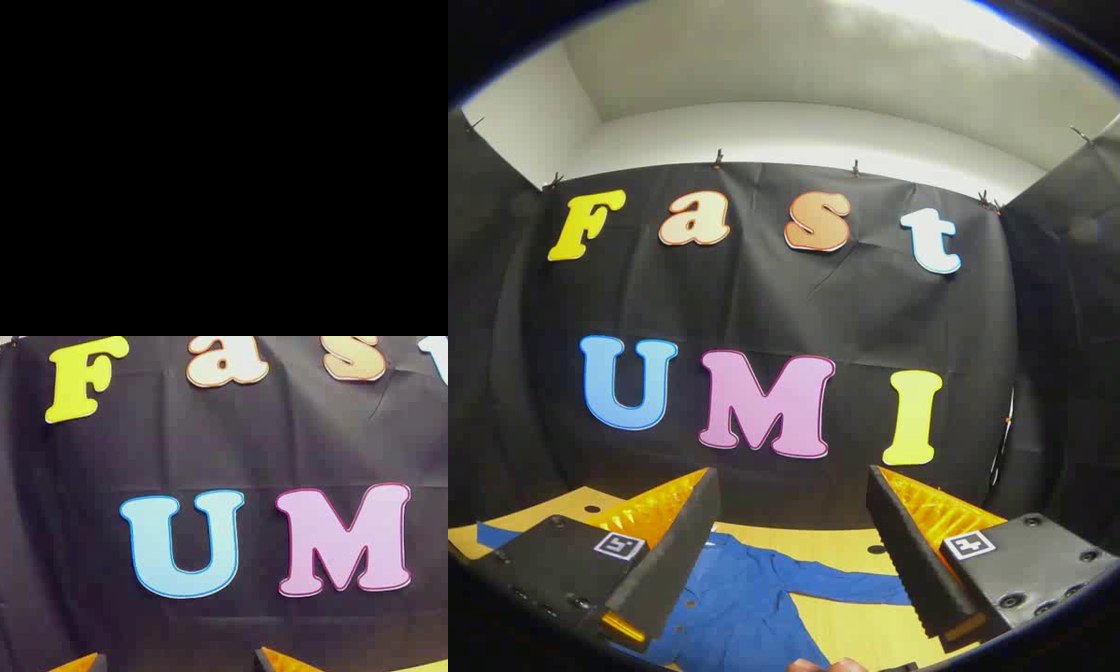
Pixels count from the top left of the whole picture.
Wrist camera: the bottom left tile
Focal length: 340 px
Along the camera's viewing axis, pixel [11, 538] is 86.0 cm out.
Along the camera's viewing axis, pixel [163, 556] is 87.4 cm out.
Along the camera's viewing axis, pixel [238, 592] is 85.4 cm out.
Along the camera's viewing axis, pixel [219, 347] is 91.9 cm out.
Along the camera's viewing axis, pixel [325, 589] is 81.7 cm out.
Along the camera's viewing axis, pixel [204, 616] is 86.1 cm out.
